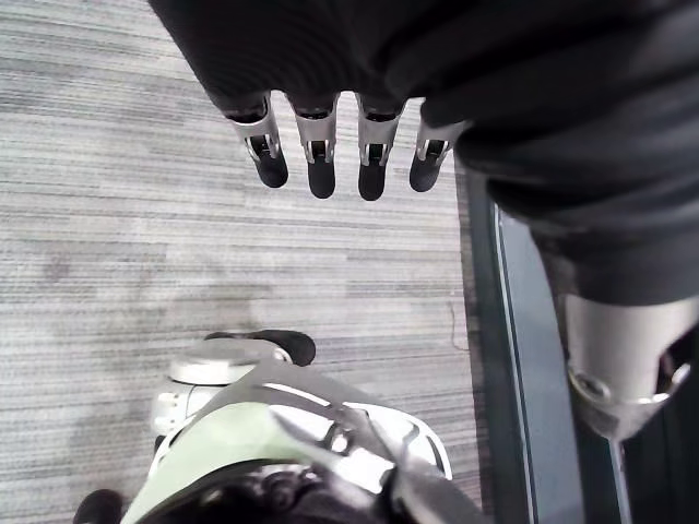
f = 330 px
**Question:** what is distance of point (253, 260) to the camera
A) 582 mm B) 1096 mm C) 309 mm
**Answer:** A

**Question:** how far away is point (164, 229) from point (356, 266)
A) 629 mm B) 332 mm C) 175 mm
**Answer:** B

**Question:** Between point (659, 67) and point (156, 173), which is nearer the lens?
A) point (156, 173) B) point (659, 67)
**Answer:** B

**Question:** Find the distance between point (119, 59) and the camera.
A) 393 mm B) 581 mm C) 859 mm D) 266 mm
**Answer:** B

**Question:** How far is point (414, 406) from point (659, 67)?
A) 634 mm B) 988 mm
**Answer:** A

